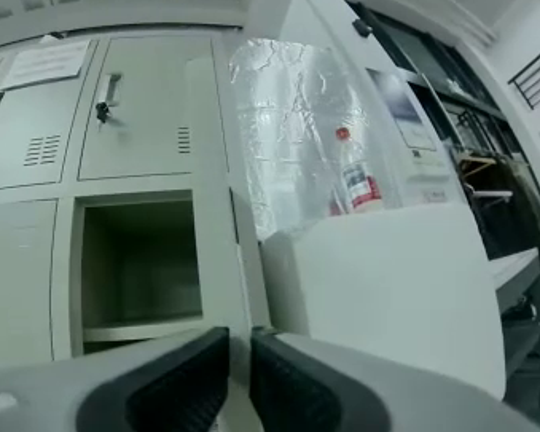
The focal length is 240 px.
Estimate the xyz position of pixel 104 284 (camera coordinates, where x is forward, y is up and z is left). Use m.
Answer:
(0.444, -0.155, 0.358)

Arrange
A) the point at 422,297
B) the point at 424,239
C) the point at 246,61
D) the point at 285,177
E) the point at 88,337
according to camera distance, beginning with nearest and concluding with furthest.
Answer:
the point at 88,337, the point at 422,297, the point at 424,239, the point at 285,177, the point at 246,61

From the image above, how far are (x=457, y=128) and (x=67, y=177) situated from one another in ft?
11.76

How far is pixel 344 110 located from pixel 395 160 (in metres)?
0.74

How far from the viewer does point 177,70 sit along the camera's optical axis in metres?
0.46

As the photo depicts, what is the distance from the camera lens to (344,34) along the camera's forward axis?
1.65m

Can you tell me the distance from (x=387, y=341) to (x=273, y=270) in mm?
210

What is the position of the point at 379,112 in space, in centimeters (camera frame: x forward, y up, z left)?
(135.4, 62.5, -68.4)

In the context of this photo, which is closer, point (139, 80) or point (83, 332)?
point (83, 332)

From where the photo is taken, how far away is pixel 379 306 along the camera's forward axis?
34.6 centimetres

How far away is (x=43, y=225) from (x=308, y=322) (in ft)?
1.38

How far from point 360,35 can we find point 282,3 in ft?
3.28

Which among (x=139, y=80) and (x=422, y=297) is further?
(x=139, y=80)

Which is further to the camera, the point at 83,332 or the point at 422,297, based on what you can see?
the point at 422,297

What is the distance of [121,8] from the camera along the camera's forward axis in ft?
3.15

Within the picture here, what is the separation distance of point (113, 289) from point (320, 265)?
1.718 ft

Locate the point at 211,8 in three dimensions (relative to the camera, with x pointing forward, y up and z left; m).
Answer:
(1.140, 1.255, 0.327)

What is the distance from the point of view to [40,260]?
0.863 feet

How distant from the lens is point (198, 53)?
491 mm

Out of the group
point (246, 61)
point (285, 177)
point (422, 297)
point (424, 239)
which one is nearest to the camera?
point (422, 297)

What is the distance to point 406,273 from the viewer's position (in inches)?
14.97

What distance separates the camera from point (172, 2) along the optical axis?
1.08 meters

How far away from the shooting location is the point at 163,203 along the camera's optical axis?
0.41 metres
